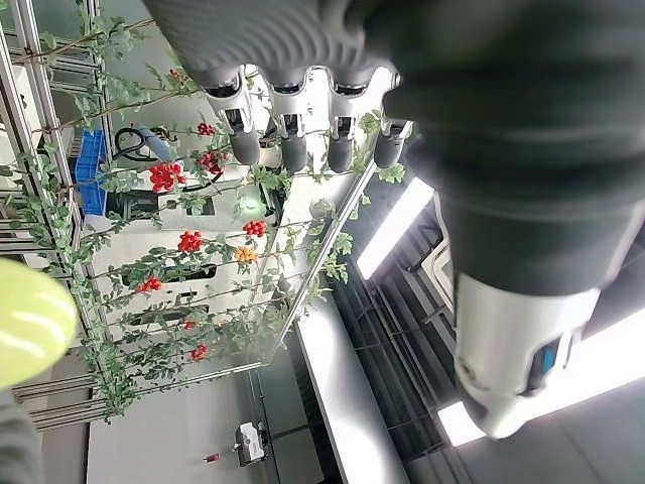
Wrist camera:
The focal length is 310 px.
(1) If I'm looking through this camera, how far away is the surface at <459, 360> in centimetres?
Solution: 8.2 cm
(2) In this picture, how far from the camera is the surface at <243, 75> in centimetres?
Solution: 9.9 cm
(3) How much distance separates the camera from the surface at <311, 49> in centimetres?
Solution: 6.5 cm
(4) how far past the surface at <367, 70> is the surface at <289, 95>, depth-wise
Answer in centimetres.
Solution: 5.2 cm
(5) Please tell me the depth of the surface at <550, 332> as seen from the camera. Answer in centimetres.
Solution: 6.4 cm
